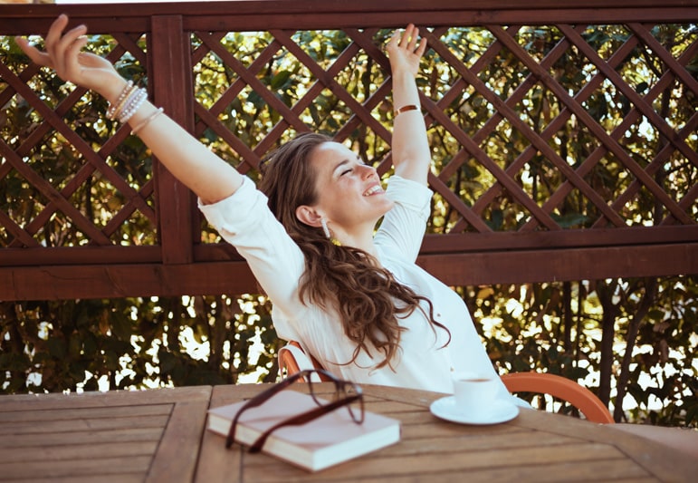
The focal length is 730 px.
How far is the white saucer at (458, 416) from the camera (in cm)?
108.9
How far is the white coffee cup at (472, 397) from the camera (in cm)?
109.1
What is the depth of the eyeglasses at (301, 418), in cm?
99.4
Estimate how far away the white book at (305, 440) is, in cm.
96.9
